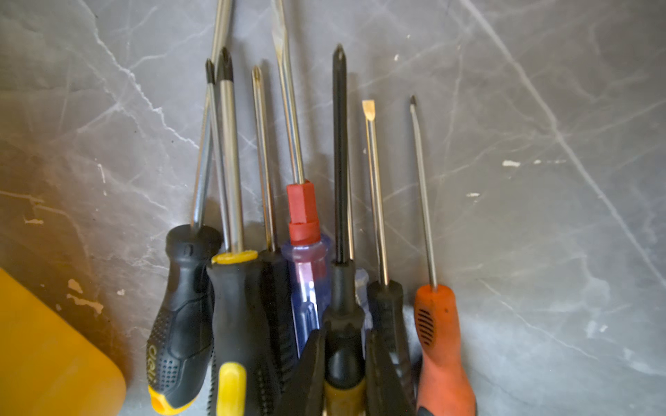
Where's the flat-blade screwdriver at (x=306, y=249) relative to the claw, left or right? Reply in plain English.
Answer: For the flat-blade screwdriver at (x=306, y=249), it's left.
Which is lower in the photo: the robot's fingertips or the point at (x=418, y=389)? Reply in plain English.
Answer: The point at (x=418, y=389) is lower in the photo.
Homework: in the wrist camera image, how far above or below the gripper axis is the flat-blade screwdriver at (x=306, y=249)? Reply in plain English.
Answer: Target offset 32 mm up.
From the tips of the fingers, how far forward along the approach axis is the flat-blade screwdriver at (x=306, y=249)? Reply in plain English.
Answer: Around 15 mm to go.
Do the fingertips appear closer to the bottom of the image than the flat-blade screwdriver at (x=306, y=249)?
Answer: Yes.
